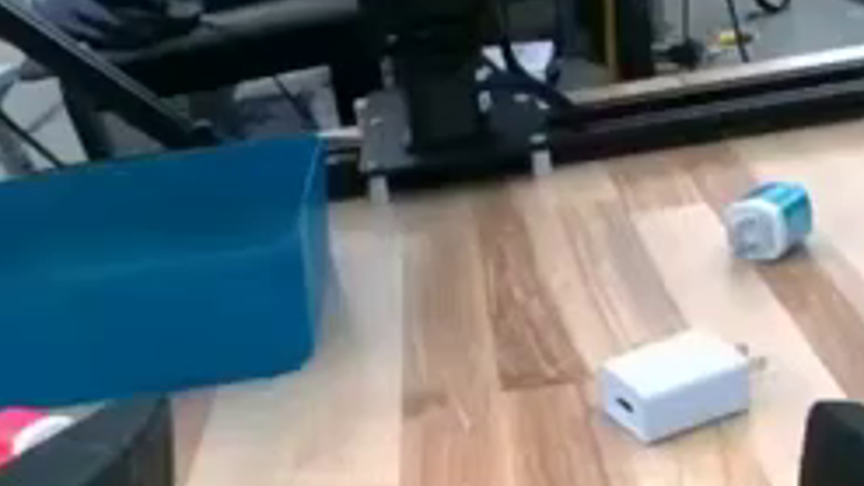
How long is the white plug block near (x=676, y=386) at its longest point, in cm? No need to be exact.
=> 6 centimetres.
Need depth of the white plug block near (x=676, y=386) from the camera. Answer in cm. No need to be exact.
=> 43 centimetres.
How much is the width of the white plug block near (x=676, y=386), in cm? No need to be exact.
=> 3 centimetres.
